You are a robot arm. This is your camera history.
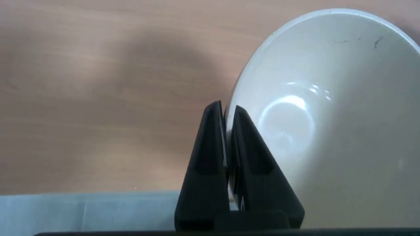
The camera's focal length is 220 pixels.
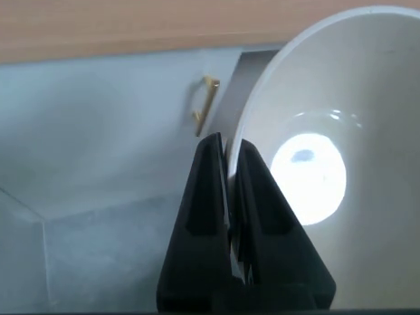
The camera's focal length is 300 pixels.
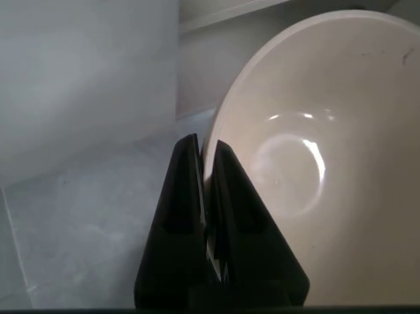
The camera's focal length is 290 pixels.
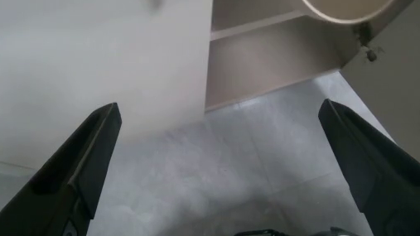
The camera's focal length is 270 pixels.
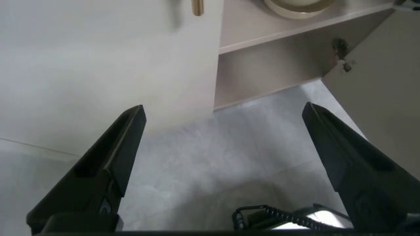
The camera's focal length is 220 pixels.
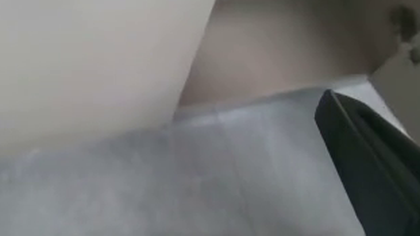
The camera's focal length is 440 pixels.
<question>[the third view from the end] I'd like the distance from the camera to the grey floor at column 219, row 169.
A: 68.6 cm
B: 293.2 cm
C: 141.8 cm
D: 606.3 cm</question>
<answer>A</answer>
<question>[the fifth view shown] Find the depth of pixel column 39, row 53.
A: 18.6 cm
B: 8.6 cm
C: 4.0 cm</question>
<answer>A</answer>
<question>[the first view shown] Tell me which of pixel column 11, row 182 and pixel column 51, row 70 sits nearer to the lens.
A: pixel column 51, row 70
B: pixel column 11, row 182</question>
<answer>B</answer>
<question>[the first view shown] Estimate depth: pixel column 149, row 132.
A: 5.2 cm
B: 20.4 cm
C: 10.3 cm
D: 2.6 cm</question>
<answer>B</answer>
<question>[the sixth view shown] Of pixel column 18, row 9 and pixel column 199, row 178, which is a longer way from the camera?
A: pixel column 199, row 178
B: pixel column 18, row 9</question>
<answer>A</answer>
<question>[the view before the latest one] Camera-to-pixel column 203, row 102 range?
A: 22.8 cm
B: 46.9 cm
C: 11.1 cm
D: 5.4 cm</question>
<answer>B</answer>
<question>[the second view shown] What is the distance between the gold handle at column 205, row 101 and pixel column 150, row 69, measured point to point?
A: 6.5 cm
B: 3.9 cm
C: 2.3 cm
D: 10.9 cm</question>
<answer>D</answer>
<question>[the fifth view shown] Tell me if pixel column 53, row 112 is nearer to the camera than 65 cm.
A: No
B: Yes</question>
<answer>B</answer>
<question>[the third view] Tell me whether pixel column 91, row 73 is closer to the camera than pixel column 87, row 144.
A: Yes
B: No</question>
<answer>A</answer>
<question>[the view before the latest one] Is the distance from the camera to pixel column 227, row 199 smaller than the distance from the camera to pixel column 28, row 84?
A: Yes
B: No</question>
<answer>B</answer>
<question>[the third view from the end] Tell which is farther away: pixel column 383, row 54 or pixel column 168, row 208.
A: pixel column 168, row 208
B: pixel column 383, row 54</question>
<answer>A</answer>
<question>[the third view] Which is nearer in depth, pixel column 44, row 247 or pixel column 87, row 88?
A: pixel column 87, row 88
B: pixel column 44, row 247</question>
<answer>A</answer>
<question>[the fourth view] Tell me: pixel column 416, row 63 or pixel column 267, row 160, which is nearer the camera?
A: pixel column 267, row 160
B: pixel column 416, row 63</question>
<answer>B</answer>
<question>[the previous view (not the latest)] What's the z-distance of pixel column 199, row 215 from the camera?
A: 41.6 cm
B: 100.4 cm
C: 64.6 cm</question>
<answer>C</answer>
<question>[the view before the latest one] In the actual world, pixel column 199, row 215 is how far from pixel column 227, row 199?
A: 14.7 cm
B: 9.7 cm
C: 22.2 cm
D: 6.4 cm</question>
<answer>B</answer>
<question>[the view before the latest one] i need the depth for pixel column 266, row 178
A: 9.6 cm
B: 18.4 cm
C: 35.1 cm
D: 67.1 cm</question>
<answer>D</answer>
